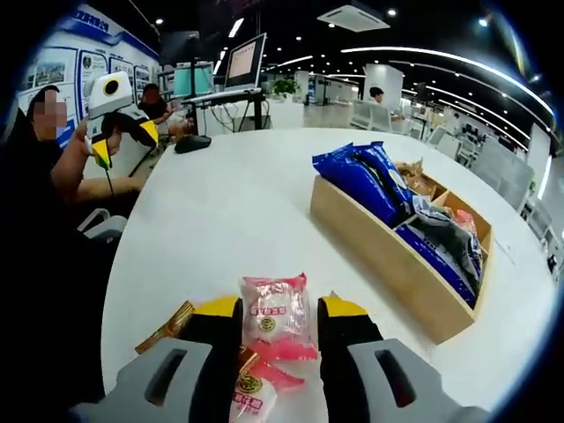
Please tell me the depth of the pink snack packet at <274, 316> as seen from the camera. 0.098 metres
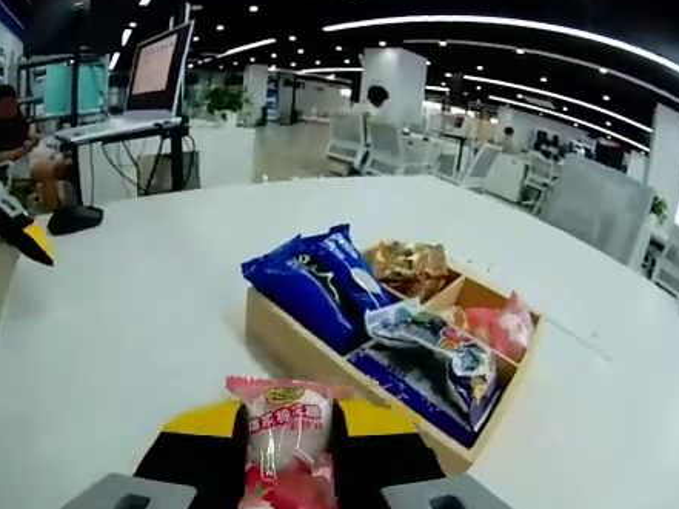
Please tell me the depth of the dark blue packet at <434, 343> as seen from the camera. 0.181 metres
